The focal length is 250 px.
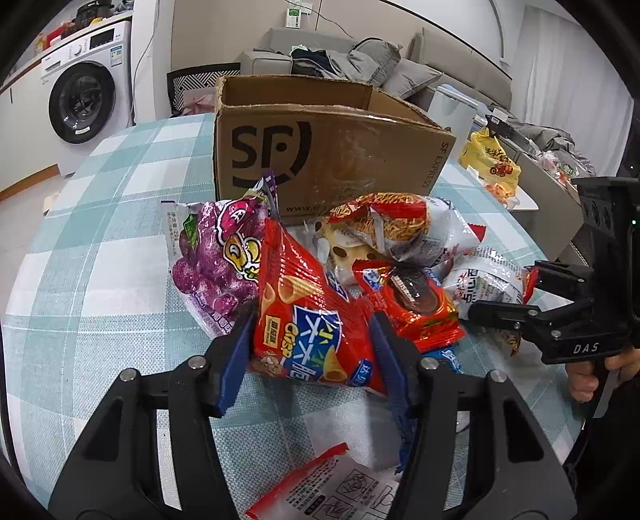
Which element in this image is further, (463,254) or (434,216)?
(463,254)

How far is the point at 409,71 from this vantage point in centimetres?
123.1

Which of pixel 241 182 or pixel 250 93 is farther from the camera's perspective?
pixel 250 93

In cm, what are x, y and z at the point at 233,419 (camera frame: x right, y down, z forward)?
(-4.3, 9.1, 10.5)

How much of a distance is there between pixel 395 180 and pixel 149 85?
4.614 ft

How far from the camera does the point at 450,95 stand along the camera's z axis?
494 millimetres

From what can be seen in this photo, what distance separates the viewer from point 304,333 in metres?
0.094

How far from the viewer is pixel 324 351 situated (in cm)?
9.3

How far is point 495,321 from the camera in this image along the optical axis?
128mm

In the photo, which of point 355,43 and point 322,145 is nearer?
point 322,145

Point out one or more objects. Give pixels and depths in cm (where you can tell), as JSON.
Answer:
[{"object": "open cardboard box", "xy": [332, 160], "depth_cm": 17.2}, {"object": "washing machine", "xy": [84, 100]}, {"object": "sofa", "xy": [265, 63], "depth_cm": 83.9}, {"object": "red cookie pack", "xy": [412, 296], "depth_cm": 14.2}, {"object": "checked tablecloth", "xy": [100, 280]}, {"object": "red crisp bag", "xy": [304, 320], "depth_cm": 9.6}]

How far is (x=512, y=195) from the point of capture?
520 mm

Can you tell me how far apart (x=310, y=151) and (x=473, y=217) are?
25.6cm

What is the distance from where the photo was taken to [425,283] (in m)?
0.151

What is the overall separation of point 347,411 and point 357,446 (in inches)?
0.91

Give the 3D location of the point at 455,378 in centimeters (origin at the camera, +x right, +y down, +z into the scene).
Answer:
(4.6, 4.1, 6.2)

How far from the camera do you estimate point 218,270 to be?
0.125 meters

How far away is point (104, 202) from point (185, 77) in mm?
1680
